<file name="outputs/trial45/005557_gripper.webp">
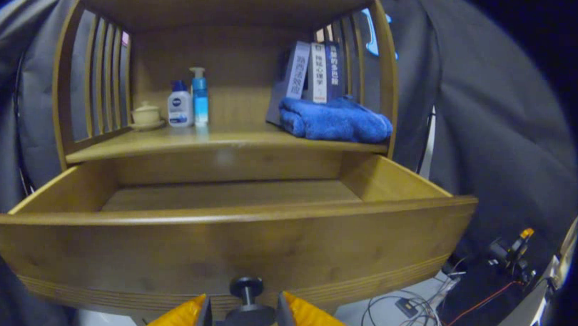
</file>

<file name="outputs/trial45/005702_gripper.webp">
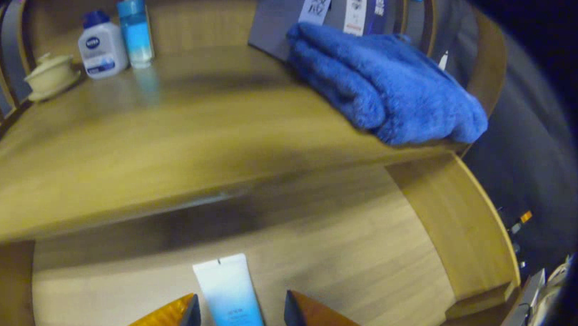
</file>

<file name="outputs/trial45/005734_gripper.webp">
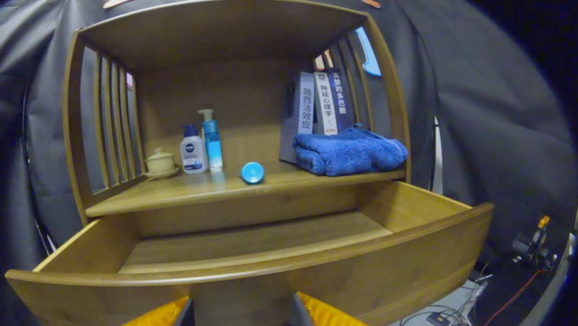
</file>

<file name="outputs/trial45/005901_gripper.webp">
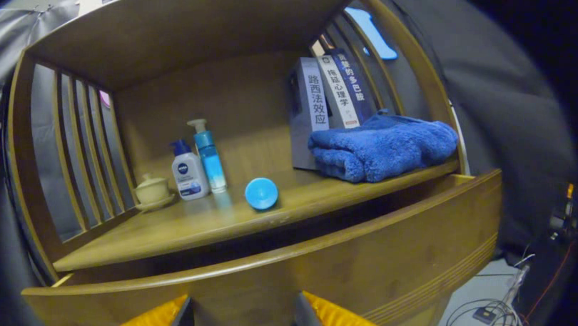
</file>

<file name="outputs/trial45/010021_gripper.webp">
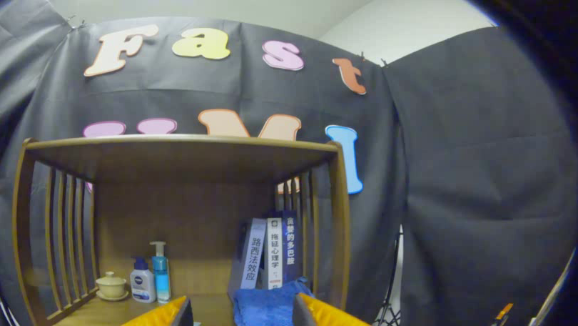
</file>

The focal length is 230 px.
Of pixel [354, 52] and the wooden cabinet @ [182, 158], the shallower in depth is the wooden cabinet @ [182, 158].
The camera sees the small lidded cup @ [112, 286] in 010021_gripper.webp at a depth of thirty-seven centimetres.
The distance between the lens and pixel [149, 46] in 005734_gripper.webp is forty-two centimetres.
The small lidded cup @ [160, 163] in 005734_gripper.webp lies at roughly fifty-one centimetres from the camera.
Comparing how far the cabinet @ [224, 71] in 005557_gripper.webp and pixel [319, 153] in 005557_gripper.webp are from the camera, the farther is the cabinet @ [224, 71] in 005557_gripper.webp.
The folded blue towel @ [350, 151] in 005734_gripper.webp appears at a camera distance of thirty-six centimetres.
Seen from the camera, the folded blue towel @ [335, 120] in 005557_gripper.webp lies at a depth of thirty-six centimetres.
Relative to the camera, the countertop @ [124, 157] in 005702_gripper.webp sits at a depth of twelve centimetres.
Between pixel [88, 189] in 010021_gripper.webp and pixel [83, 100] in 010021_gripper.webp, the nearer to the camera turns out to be pixel [88, 189] in 010021_gripper.webp.
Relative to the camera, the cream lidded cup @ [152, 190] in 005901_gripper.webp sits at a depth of forty-one centimetres.
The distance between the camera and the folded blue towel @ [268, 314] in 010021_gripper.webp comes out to thirty-one centimetres.
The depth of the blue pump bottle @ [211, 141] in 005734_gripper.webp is fifty-eight centimetres.
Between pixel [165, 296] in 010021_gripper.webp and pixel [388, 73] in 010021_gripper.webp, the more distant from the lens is pixel [388, 73] in 010021_gripper.webp.
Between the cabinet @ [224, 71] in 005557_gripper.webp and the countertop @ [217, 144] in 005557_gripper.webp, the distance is forty-one centimetres.
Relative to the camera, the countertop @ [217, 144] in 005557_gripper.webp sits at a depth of thirty-one centimetres.
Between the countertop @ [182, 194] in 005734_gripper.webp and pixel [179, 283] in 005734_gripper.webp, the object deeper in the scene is the countertop @ [182, 194] in 005734_gripper.webp.
